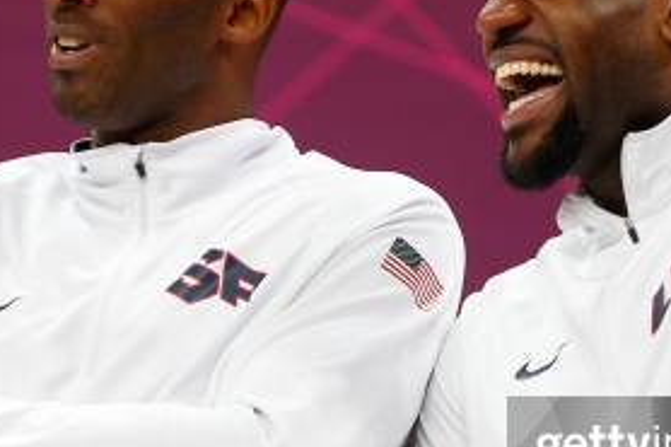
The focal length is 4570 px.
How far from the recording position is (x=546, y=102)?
20.0 feet

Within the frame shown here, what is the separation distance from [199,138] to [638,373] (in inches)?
43.5

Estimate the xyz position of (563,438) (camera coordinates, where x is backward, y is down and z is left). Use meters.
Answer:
(-5.42, 0.25, -0.27)

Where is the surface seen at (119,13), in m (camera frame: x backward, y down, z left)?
(-6.29, -0.29, 0.30)

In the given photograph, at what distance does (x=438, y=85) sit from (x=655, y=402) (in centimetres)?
357

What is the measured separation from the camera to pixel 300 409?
5.56 m

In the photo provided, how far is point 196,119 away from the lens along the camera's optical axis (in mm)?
6427

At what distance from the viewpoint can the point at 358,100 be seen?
8818 mm

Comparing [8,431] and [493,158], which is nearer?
[8,431]

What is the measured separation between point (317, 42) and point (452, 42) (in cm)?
27

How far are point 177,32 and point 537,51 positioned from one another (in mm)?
554

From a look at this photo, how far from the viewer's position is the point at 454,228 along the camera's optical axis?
621 centimetres

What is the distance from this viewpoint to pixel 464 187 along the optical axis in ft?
28.5

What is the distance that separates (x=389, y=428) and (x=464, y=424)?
4.3 inches

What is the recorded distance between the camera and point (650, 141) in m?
5.92

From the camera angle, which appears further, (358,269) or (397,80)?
(397,80)

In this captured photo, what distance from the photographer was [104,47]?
6.30m

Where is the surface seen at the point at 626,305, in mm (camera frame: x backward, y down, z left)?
(-5574, 100, -355)

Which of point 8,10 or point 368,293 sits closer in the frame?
point 368,293

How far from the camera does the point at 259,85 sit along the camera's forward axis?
8875mm

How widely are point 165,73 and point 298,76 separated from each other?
2.49 m
